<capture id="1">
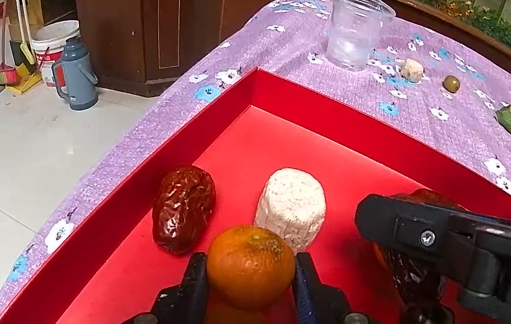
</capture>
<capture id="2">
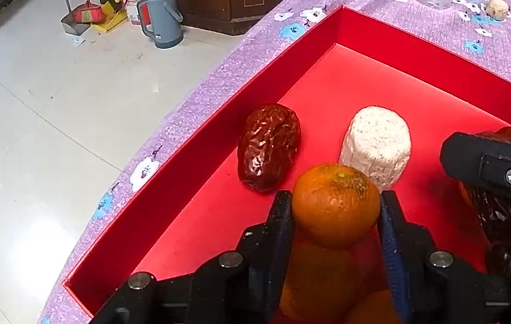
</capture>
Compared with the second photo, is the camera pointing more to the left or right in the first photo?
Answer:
right
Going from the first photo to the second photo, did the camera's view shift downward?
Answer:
yes
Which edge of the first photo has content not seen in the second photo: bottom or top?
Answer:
top
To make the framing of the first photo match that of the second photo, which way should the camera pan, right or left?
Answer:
left
